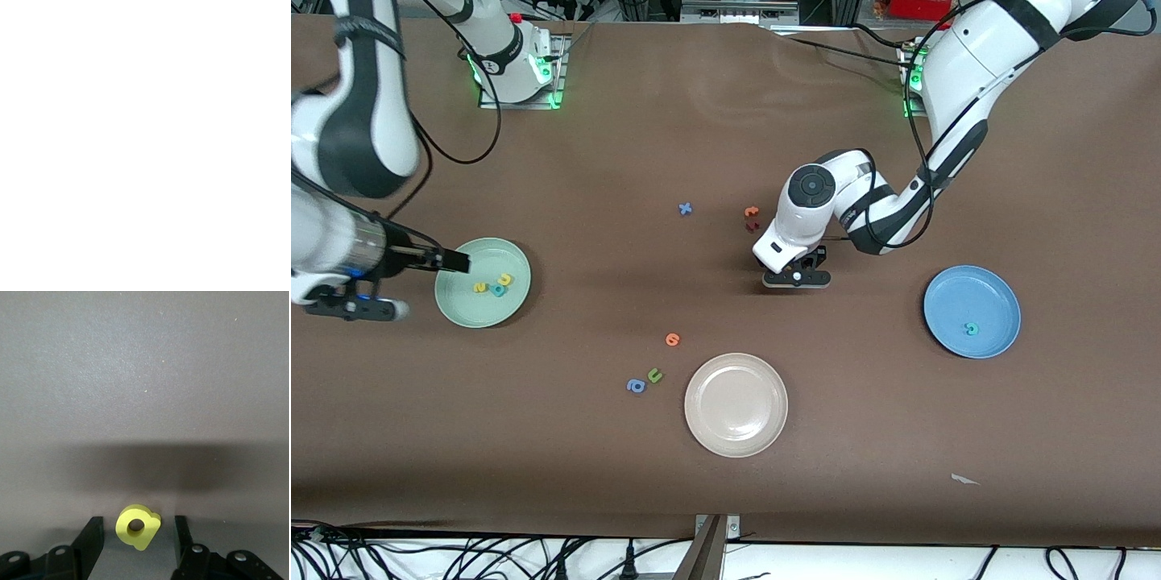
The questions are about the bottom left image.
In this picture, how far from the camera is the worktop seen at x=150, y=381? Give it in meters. 0.144 m
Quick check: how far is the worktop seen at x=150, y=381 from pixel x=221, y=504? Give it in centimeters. 9.1 cm
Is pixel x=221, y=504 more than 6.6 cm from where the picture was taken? yes
